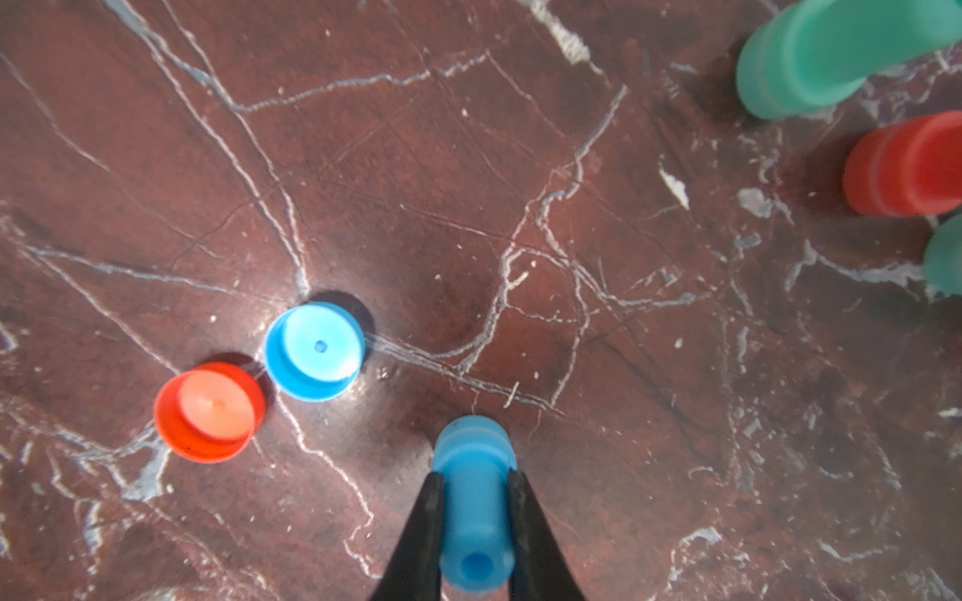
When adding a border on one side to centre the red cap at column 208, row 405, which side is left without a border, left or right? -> right
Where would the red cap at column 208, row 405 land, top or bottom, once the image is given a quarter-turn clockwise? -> top
